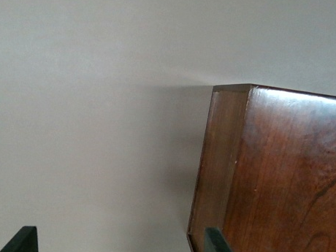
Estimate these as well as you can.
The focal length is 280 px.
Prompt: How distant is the box at (282, 176) from the gripper fingertips? Reply in plain English.
Response: Right now, the box at (282, 176) is 33.5 centimeters from the gripper tips.

